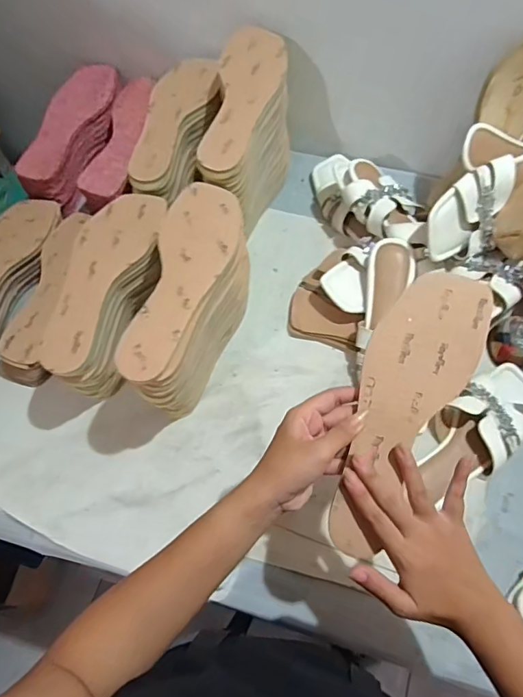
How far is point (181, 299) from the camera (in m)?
0.52
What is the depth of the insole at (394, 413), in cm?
38.4
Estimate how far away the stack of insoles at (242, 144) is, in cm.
65.0
